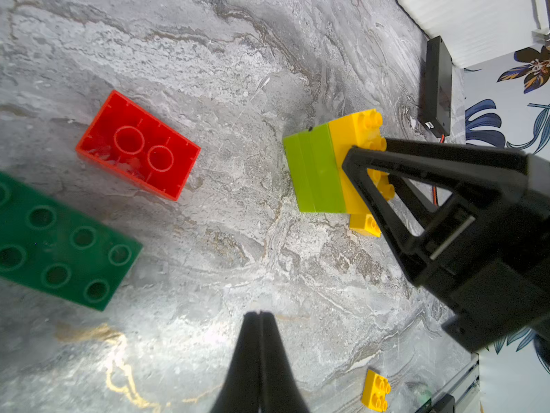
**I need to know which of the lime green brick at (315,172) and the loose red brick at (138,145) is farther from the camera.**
lime green brick

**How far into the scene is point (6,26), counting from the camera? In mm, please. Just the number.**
93

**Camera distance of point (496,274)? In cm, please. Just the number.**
11.4

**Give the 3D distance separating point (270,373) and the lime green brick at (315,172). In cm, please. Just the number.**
13.8

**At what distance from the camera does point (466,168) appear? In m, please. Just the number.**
0.120

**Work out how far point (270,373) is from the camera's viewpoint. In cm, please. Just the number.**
6.6

